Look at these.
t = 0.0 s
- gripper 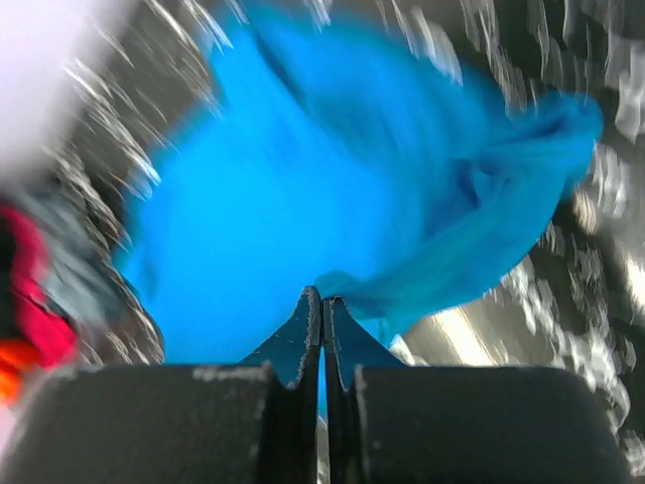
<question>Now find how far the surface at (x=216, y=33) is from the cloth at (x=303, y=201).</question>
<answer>21.9cm</answer>
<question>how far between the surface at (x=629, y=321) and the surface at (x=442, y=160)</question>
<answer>18.7cm</answer>
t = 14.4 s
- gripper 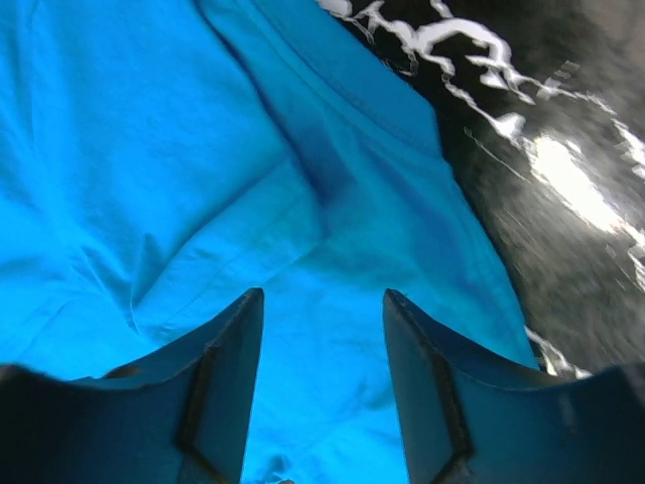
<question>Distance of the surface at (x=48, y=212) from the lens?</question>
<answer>21.5cm</answer>
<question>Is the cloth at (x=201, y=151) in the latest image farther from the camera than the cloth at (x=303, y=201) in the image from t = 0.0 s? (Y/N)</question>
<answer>N</answer>
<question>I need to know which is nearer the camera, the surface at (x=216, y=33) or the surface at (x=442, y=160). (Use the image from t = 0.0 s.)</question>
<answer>the surface at (x=442, y=160)</answer>
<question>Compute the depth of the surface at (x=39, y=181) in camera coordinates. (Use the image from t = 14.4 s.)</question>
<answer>20.4cm</answer>
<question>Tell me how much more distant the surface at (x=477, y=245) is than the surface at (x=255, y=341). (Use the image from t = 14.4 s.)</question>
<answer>2.7cm</answer>
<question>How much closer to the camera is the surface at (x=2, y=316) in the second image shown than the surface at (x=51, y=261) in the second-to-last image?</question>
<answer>32.2cm</answer>
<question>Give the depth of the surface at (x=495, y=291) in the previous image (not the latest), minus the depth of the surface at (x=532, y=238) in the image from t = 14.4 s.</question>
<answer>19.2cm</answer>
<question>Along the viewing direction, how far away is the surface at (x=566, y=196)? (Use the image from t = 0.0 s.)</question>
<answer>29.9cm</answer>
